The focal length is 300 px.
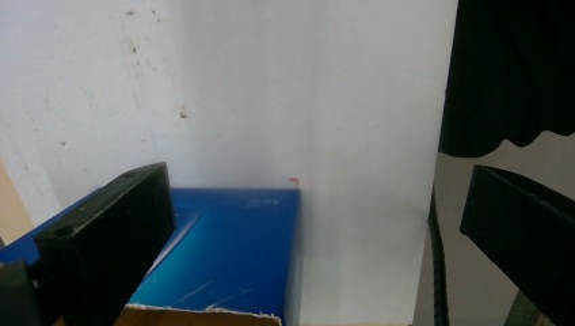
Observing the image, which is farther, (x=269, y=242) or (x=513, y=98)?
(x=513, y=98)

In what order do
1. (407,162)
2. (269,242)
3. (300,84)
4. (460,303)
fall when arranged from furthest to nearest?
1. (460,303)
2. (407,162)
3. (300,84)
4. (269,242)

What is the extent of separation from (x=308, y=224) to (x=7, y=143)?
0.364 meters

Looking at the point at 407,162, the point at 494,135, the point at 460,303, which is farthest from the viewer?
the point at 460,303

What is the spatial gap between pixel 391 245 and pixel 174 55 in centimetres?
31.2

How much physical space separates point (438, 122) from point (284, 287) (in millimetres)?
210

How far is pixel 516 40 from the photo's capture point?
0.333 metres

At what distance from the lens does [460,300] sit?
107.9cm

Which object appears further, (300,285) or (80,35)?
(300,285)

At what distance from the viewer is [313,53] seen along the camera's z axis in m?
0.268

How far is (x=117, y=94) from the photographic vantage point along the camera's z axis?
11.94 inches

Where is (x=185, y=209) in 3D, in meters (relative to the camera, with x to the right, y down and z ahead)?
(-0.104, 0.047, 0.296)

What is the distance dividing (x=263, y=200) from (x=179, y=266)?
0.363ft

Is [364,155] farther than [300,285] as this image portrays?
No

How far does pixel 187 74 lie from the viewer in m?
0.288

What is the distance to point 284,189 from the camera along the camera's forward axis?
0.326 meters

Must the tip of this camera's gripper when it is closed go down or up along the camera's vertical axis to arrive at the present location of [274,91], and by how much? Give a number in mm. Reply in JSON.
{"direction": "up", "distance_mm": 77}

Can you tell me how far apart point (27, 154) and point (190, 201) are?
0.214 meters

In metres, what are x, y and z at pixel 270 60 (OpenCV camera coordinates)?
(-0.016, -0.096, 0.275)

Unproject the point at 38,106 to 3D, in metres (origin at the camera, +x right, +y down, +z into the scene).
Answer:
(-0.272, -0.062, 0.318)

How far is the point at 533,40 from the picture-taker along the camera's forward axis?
32.7 cm

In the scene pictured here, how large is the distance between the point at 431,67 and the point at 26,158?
0.456 metres

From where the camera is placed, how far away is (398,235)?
13.36 inches

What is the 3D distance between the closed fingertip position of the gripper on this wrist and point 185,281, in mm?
147

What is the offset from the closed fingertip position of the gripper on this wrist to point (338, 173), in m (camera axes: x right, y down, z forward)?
(0.044, 0.003, 0.201)

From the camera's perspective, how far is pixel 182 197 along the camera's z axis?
0.320 metres

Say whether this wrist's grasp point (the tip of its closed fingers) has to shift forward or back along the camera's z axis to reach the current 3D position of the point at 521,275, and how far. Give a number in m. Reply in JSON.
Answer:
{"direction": "back", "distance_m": 0.038}
